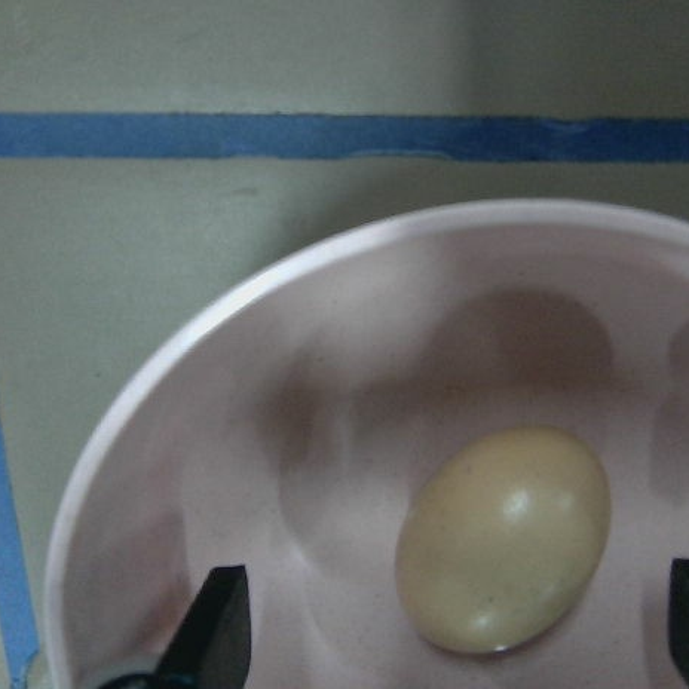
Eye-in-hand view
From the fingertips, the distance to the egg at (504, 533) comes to 2 centimetres.
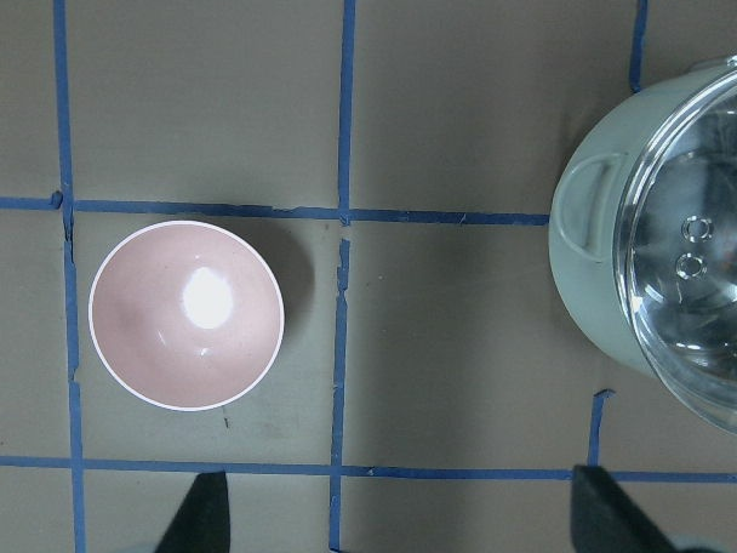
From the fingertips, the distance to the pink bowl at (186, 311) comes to 37 centimetres.
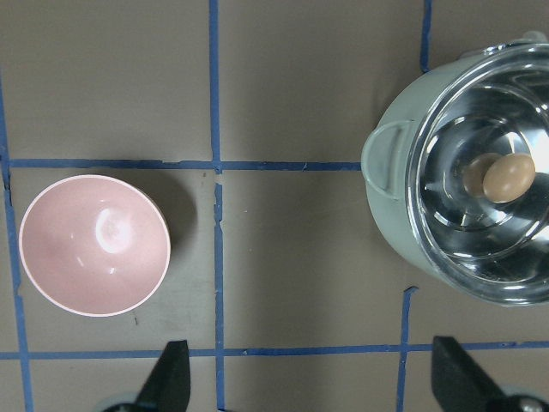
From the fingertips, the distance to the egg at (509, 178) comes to 34 centimetres.
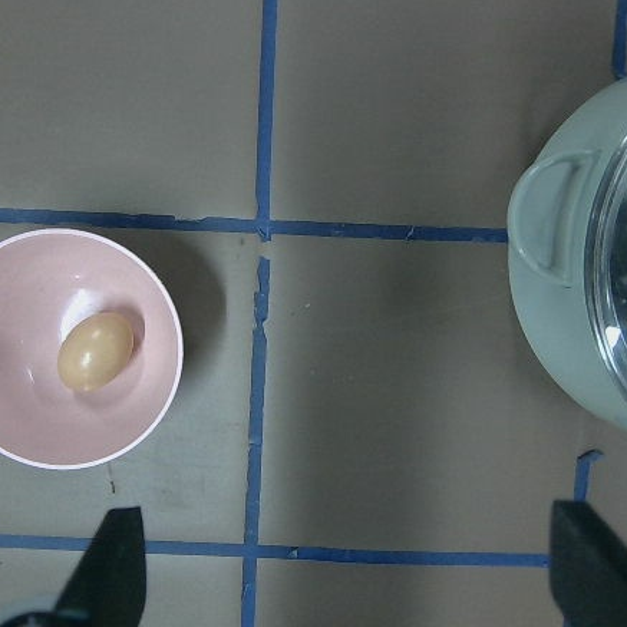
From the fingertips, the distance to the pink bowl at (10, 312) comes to 36 centimetres.
